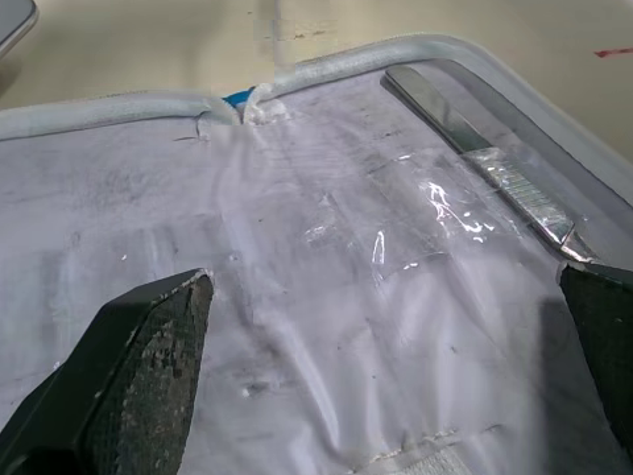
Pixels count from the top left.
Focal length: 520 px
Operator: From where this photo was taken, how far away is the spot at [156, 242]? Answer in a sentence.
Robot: In this image, the depth of the spot at [156, 242] is roughly 12.9 centimetres.
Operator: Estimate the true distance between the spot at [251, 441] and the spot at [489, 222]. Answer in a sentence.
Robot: The spot at [489, 222] lies at a distance from the spot at [251, 441] of about 7.4 centimetres.
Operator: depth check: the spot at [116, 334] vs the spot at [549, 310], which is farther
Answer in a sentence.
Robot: In terms of distance to the camera, between the spot at [116, 334] and the spot at [549, 310] the larger belongs to the spot at [549, 310].
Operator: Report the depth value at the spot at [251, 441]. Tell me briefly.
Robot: The depth of the spot at [251, 441] is 9.0 centimetres.
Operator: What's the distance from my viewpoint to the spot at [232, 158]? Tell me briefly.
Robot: The depth at the spot at [232, 158] is 14.9 centimetres.
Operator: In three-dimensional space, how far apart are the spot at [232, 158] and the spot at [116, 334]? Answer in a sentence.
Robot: A straight line from the spot at [232, 158] to the spot at [116, 334] would be 8.8 centimetres long.
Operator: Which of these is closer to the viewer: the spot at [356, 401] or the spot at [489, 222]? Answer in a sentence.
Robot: Of the spot at [356, 401] and the spot at [489, 222], the camera is closer to the spot at [356, 401].
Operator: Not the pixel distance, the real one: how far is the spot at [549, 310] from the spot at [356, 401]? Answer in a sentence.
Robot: From the spot at [549, 310] to the spot at [356, 401] it is 4.5 centimetres.
